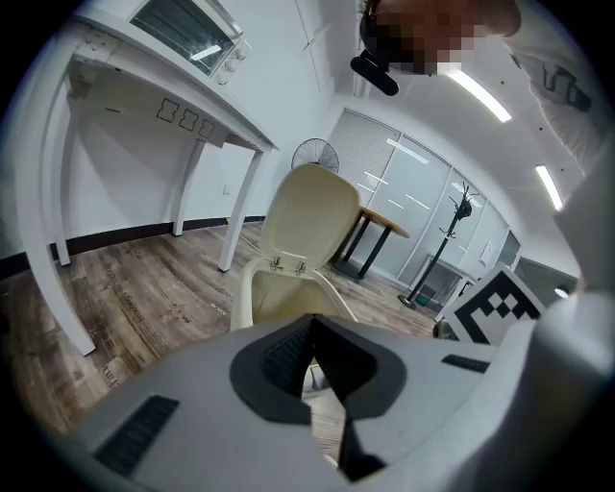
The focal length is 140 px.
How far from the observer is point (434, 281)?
218.4cm

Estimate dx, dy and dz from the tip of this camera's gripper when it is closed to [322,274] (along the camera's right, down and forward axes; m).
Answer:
(0.110, 0.235, 1.249)

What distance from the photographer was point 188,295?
0.506m

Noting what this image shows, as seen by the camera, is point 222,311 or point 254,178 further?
point 254,178

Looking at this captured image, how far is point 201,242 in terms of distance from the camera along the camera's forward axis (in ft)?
2.955

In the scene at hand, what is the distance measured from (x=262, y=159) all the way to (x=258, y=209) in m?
1.362

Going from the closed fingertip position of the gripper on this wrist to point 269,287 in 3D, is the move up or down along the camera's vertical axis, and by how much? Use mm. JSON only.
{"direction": "down", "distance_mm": 63}

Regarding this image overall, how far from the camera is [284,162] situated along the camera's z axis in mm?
1853

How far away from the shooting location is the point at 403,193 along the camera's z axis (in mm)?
2072

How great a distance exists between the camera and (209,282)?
635mm

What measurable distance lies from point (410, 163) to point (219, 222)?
9.381ft

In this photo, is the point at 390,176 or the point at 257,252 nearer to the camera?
the point at 257,252

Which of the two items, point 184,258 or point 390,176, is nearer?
point 184,258

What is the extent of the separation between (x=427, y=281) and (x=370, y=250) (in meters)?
1.281

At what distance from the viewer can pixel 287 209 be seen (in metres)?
0.282

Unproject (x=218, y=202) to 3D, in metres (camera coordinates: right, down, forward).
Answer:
(-0.820, -0.376, 1.152)

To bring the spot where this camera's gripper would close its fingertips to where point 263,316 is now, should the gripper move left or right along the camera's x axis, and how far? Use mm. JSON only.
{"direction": "left", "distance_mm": 147}

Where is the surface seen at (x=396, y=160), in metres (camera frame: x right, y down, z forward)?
(1.411, -1.362, 1.980)

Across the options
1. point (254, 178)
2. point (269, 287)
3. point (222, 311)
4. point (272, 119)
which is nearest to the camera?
point (269, 287)

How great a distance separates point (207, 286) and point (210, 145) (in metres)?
0.934

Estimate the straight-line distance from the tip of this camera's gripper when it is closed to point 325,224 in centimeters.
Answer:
23.7

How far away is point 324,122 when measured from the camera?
200.5 cm

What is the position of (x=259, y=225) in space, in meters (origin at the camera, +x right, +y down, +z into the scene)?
(-0.672, -0.253, 1.881)

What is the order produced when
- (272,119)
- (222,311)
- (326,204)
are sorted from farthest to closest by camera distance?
(272,119), (222,311), (326,204)

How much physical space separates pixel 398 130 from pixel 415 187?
1031 millimetres

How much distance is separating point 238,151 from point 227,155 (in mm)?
131

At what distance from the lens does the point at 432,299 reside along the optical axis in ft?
7.369
